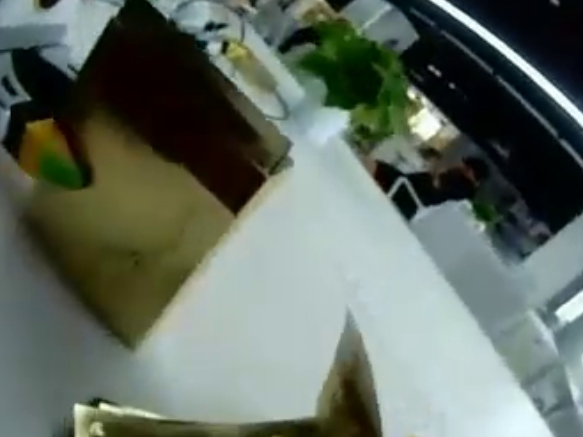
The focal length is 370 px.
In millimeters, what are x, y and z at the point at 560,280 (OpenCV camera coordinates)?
(3640, 758, 4129)

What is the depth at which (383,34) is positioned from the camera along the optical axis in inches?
188.37

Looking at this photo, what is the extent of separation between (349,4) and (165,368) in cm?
568.1

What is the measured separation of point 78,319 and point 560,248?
18.040 ft

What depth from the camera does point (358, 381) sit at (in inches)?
4.56

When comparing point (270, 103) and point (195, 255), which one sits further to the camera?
point (270, 103)

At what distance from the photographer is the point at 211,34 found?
831mm

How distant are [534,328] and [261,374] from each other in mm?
2911

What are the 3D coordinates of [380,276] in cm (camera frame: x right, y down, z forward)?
(15.4, 10.1, 63.6)

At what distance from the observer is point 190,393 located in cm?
22.6

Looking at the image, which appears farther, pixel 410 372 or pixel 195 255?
pixel 410 372

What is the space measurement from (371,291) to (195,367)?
37.9cm

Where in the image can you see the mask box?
(146, 197)

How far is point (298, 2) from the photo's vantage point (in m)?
4.88

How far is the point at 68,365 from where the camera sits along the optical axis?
0.585ft

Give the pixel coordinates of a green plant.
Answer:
[362,73]

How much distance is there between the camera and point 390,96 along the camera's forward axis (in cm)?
85.0

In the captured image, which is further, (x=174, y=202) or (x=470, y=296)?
(x=470, y=296)

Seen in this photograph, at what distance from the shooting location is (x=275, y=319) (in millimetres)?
352
